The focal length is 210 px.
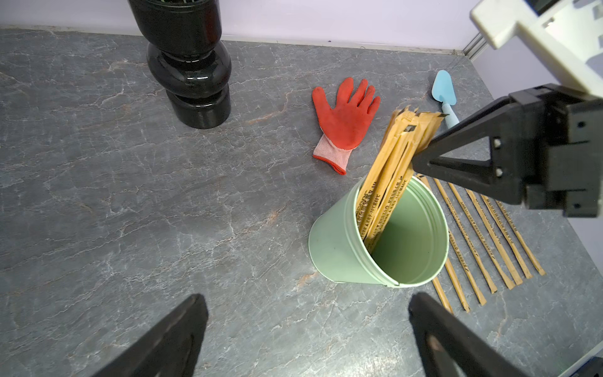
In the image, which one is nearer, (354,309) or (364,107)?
(354,309)

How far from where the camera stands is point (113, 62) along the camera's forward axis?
14.13 inches

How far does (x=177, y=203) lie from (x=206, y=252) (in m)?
0.08

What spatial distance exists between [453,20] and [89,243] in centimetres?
89.8

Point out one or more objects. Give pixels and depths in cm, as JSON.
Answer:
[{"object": "storage container", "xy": [336, 251], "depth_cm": 23.1}]

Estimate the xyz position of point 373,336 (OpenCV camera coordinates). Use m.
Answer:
(0.099, 0.203, 0.305)

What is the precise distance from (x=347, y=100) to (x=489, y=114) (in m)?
0.34

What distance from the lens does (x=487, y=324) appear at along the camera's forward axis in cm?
35.4

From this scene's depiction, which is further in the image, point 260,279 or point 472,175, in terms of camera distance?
point 260,279

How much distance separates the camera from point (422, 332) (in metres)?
0.09

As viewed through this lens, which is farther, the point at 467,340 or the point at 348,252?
the point at 348,252

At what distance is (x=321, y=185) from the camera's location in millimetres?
372

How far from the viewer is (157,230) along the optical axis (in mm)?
287

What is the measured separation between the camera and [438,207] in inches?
8.60

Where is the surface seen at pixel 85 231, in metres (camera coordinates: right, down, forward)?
(-0.277, 0.054, 0.268)

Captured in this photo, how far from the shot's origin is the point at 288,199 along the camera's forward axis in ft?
1.14

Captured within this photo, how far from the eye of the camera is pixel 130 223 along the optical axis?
0.927ft

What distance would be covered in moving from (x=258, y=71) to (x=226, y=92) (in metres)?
0.13
